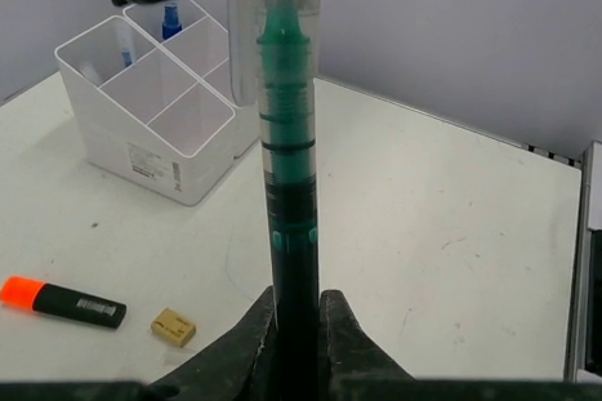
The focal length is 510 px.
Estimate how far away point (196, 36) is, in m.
0.589
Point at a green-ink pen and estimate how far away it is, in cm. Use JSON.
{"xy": [285, 187], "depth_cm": 9.5}
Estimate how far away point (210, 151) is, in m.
0.529
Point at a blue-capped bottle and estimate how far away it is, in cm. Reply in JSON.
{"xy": [169, 19], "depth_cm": 57.4}
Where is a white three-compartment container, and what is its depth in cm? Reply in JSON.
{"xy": [155, 98], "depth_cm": 55.8}
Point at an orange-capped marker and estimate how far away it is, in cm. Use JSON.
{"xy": [61, 301], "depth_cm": 43.6}
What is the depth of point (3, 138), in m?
0.577
